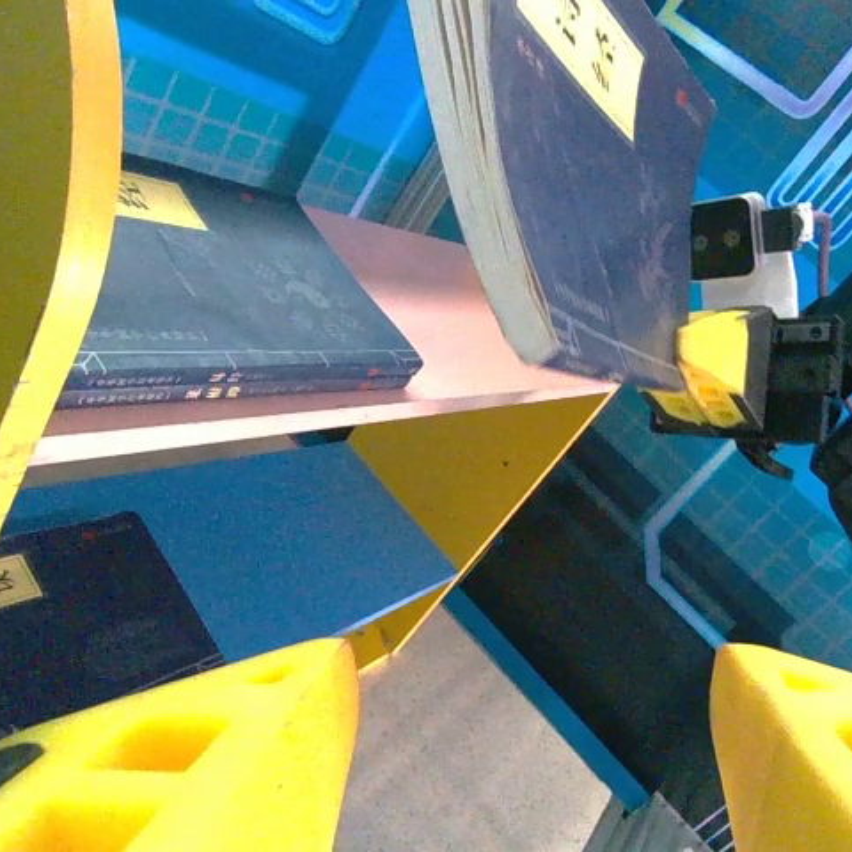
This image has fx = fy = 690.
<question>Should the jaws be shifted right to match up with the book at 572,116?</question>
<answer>yep</answer>
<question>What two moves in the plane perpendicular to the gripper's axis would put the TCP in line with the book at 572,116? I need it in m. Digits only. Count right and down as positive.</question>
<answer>[0.010, -0.061]</answer>
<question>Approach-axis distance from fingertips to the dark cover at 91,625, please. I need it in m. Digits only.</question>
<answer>0.237</answer>
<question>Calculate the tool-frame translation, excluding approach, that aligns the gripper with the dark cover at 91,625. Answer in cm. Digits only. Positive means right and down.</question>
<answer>[-26.4, 21.9]</answer>
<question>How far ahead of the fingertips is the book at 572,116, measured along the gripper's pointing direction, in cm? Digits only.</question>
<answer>15.9</answer>
